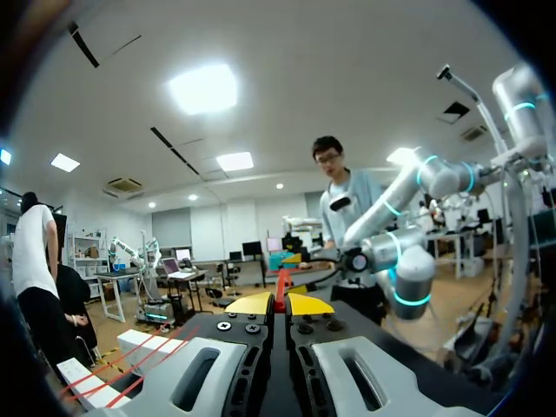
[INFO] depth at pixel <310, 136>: 2.7 m
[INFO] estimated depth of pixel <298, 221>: 2.1 m
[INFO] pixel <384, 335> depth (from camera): 0.4 m
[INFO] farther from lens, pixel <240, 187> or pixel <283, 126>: pixel <240, 187>
